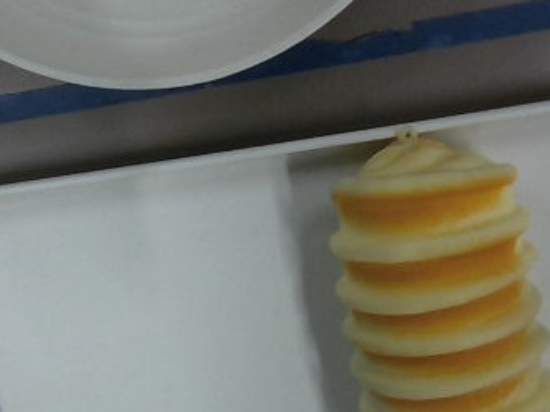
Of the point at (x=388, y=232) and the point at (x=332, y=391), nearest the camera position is the point at (x=388, y=232).
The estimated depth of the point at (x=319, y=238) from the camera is 10.8 inches.
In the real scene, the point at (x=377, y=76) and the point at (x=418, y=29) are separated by 0.8 inches, point to point.
